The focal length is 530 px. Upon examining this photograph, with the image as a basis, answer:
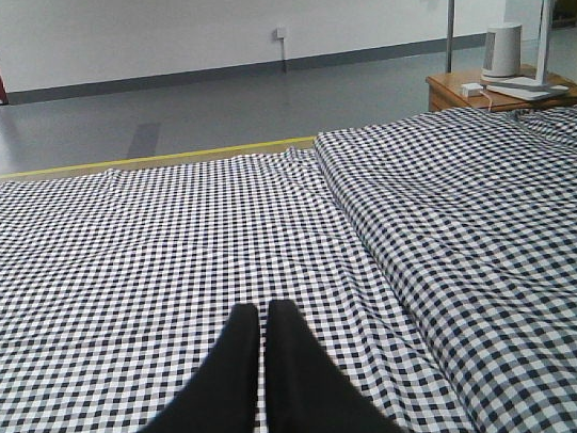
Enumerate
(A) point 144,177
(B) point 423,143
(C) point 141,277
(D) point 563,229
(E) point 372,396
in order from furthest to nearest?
(A) point 144,177 → (B) point 423,143 → (C) point 141,277 → (D) point 563,229 → (E) point 372,396

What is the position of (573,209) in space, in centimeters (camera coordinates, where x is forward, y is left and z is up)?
(89.0, -46.0, 1.2)

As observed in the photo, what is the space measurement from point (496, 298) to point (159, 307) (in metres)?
0.53

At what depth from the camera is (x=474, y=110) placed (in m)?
1.42

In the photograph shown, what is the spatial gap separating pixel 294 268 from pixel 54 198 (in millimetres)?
747

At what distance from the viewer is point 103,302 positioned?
0.92m

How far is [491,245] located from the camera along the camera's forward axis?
2.757 ft

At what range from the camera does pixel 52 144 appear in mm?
3488

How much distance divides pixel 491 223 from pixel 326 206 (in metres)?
0.37

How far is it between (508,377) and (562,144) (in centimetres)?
74.4

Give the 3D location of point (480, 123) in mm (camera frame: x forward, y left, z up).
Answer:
(1305, -461, 226)

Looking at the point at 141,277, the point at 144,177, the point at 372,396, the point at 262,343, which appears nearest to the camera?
the point at 262,343

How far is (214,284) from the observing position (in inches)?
37.19

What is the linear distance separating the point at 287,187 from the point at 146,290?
472 millimetres

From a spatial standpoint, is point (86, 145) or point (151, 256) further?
point (86, 145)

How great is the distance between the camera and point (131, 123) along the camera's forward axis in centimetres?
373.9

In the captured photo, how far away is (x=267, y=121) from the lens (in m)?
3.48

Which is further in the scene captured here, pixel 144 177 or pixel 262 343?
pixel 144 177

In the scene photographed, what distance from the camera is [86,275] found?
1.00 meters

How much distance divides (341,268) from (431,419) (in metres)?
0.34

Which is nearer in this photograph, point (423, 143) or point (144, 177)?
point (423, 143)

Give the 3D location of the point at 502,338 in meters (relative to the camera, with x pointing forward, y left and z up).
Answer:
(0.651, -0.254, -0.145)

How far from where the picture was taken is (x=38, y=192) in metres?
1.41
